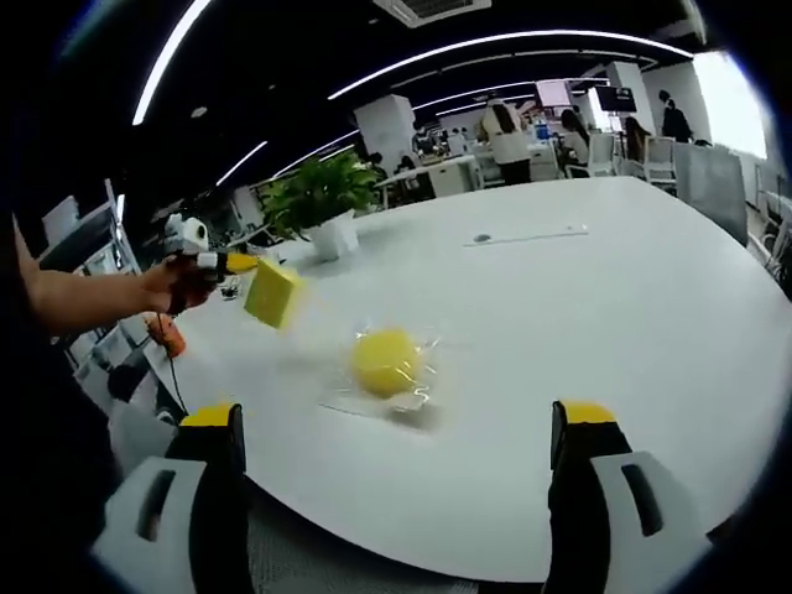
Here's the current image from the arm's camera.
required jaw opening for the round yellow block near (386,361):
7.8 cm
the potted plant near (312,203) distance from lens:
69.9 cm
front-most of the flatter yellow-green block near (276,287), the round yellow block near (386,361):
The round yellow block
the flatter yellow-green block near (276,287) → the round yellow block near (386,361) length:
18.6 cm
